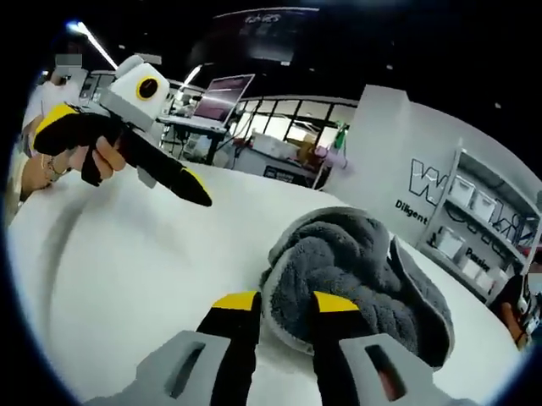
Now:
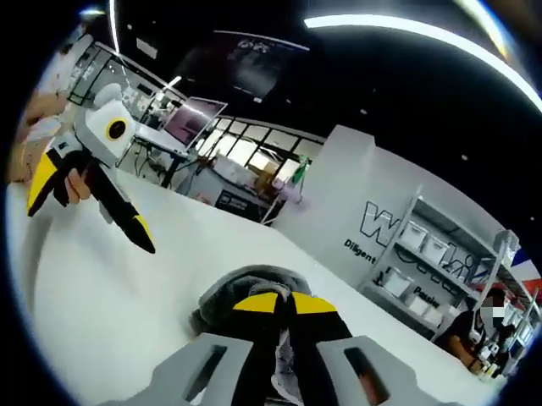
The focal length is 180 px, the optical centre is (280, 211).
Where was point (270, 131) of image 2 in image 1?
[301, 103]
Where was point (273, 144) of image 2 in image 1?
[307, 115]
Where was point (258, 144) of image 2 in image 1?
[291, 118]
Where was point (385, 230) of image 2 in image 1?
[434, 188]
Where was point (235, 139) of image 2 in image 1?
[267, 117]
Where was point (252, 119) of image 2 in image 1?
[280, 95]
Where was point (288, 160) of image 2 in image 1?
[325, 128]
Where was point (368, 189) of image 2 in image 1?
[410, 147]
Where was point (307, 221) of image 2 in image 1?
[356, 185]
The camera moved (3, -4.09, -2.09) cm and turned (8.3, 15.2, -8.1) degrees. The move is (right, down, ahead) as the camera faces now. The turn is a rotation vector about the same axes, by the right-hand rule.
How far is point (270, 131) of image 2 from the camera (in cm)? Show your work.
In image 1: (301, 103)
Lens distortion: too large to triangulate
Depth ~ 455.6 cm
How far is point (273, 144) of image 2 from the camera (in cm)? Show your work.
In image 1: (307, 115)
Lens distortion: too large to triangulate
Depth ~ 437.6 cm
